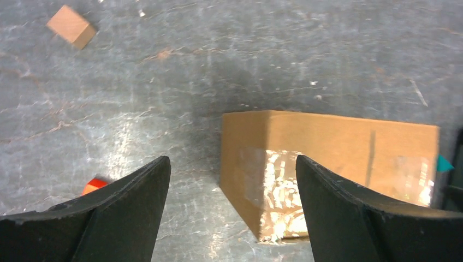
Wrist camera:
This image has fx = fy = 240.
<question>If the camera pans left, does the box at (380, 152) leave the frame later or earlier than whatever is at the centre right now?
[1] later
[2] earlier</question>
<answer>2</answer>
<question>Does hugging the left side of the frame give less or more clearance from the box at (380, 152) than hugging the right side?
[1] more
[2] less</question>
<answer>1</answer>
